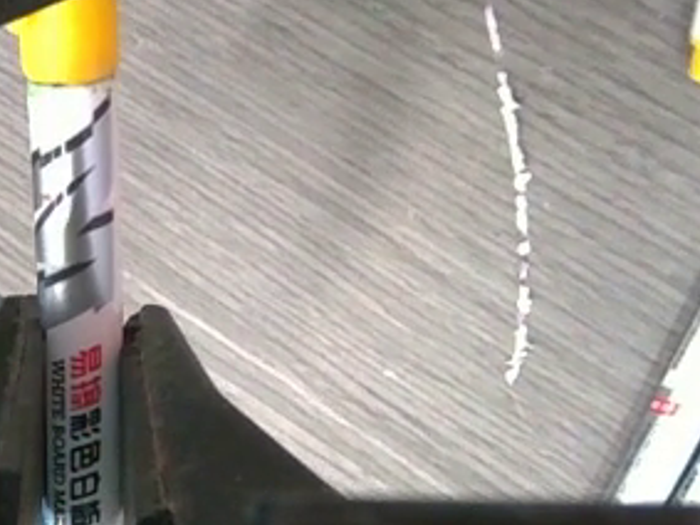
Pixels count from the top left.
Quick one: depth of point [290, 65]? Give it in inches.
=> 8.9
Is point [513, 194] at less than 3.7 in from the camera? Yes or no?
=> no
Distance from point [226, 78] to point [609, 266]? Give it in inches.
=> 3.4
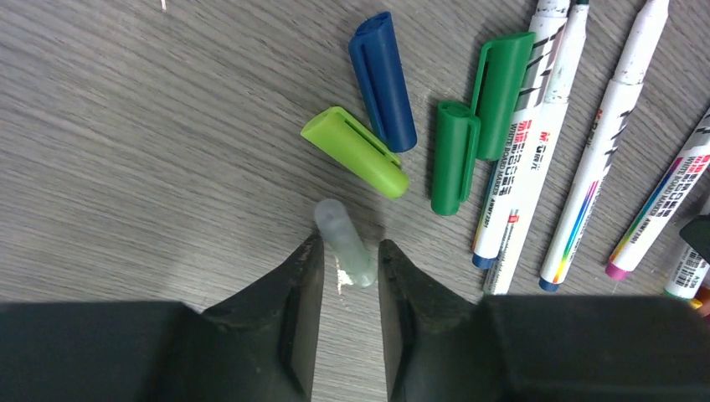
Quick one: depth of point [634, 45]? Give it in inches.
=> 4.6
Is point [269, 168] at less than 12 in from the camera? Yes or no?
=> yes
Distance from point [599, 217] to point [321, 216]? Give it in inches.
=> 5.0
